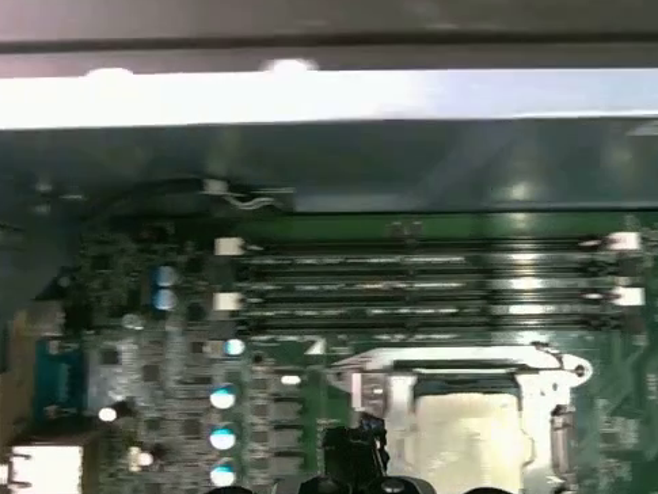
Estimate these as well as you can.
The estimated depth of the point at column 555, row 297 from the camera is 8.5 inches.
Along the camera's viewing axis, the point at column 126, row 398 is 8.3 inches out.
The depth of the point at column 441, row 402 is 8.1 inches.
Of the point at column 265, row 22 and the point at column 495, row 373, the one sitting further away is the point at column 495, row 373.
The distance between the lens and the point at column 642, row 360 is 8.5 inches.
The picture puts the point at column 162, row 485 at a depth of 8.2 inches.
